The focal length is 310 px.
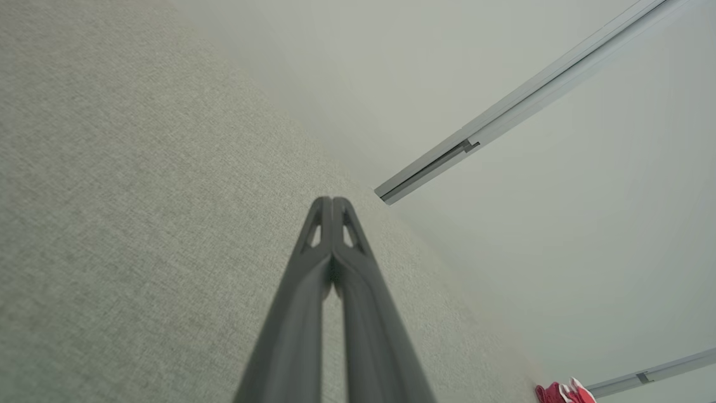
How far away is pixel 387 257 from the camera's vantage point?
35.7 cm

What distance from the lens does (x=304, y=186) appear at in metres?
0.31

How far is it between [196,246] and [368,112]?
564 mm

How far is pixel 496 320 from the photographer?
0.55m

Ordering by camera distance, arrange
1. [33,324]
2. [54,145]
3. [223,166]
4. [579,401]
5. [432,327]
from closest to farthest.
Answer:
[33,324]
[54,145]
[223,166]
[432,327]
[579,401]

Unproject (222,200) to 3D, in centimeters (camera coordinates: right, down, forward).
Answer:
(-9.8, -0.1, 22.1)

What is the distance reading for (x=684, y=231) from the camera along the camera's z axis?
0.78 m

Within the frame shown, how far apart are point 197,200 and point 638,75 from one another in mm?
814

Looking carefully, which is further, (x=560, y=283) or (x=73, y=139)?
(x=560, y=283)

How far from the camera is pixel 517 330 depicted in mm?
1014

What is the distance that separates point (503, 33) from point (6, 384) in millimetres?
745

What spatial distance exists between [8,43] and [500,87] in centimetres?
71.2

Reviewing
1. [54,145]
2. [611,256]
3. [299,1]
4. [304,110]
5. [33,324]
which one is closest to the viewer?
[33,324]

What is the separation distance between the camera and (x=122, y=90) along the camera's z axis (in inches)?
8.02

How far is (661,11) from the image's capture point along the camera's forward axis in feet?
1.78

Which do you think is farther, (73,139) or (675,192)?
(675,192)

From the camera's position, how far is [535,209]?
31.08 inches

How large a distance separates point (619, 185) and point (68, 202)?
0.95 m

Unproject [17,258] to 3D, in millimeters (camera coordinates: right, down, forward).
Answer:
(-144, 25, 119)

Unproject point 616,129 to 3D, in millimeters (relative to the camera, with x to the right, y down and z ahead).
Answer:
(549, -154, 667)

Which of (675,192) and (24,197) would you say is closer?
(24,197)

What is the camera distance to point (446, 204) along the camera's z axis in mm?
806

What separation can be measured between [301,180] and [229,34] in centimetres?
49.5
